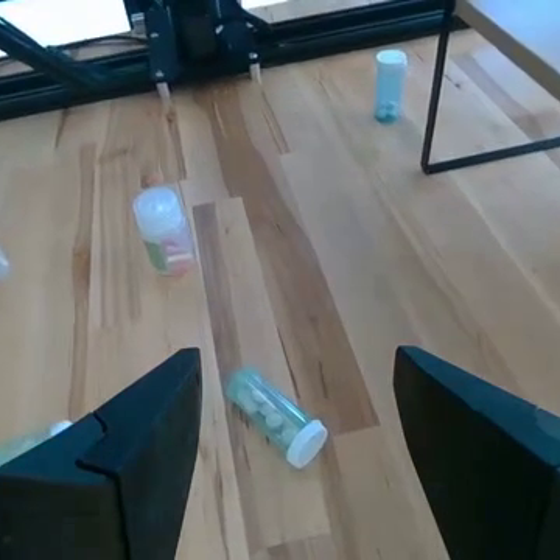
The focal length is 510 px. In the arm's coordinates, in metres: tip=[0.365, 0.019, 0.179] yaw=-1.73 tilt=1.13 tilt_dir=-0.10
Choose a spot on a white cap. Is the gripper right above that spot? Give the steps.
White cap: pixel (308, 441)
Going straight down, the gripper lands: below the image
Gap right in the image ≈ -0.004 m
Gap up in the image ≈ 0.063 m
Image right, in the arm's axes = (cos(yaw), sin(yaw)) = (cos(-1.73), sin(-1.73)) = (-0.159, -0.987)
Image up, in the arm's axes = (-sin(yaw), cos(yaw)) = (0.987, -0.159)
Move = gap right × image right + gap up × image up = -0.004 × (-0.159, -0.987) + 0.063 × (0.987, -0.159) = (0.063, -0.006) m
New position = tip + move = (0.365, 0.019) + (0.063, -0.006) = (0.428, 0.013) m
Distance to move = √(0.063² + (-0.006)²) = 0.063 m
Lined up (within 0.02 m)? 0.063 ≥ 0.02, so no
